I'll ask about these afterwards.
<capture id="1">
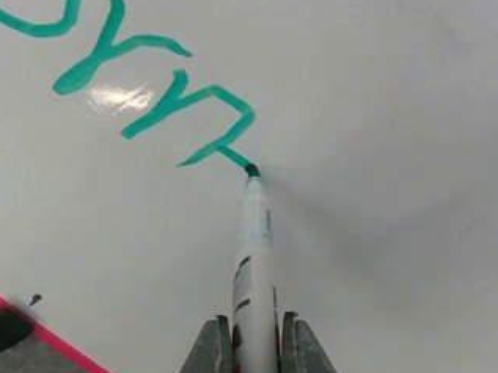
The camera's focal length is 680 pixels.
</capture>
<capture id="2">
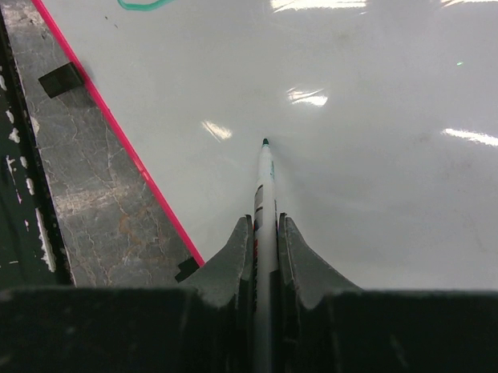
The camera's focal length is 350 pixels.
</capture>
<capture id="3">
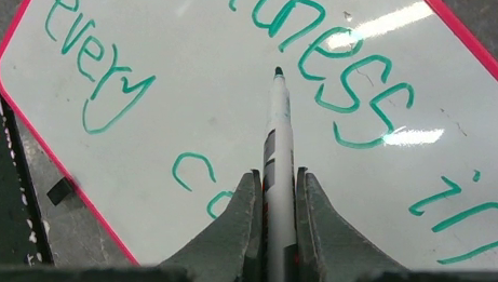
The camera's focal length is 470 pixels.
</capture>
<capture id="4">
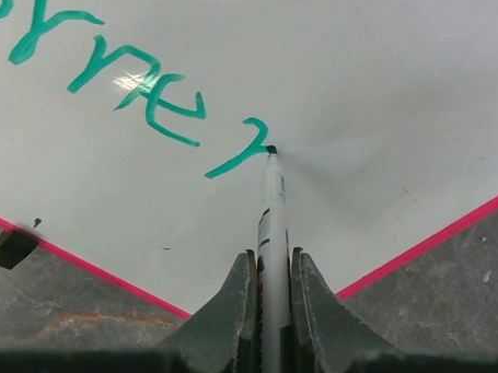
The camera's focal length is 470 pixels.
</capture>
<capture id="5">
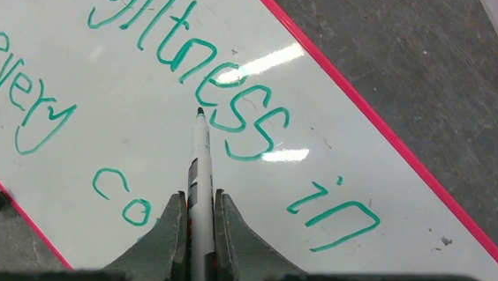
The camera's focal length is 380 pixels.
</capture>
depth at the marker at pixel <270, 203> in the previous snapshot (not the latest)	0.155 metres
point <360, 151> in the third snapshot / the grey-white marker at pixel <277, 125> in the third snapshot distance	0.122 metres
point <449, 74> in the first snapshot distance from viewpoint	0.159 metres
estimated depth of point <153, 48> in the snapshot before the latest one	0.162 metres
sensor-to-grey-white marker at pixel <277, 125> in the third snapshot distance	0.157 metres
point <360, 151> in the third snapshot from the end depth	0.265 metres
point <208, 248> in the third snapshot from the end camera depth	0.084 metres
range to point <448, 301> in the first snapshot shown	0.198 metres
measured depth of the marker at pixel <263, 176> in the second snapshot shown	0.162 metres
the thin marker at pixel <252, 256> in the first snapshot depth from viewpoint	0.147 metres
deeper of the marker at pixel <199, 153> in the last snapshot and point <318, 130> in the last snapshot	point <318, 130> in the last snapshot
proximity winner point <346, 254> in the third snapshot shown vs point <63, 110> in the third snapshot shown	point <346, 254> in the third snapshot shown
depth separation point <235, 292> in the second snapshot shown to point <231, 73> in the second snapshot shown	0.111 metres
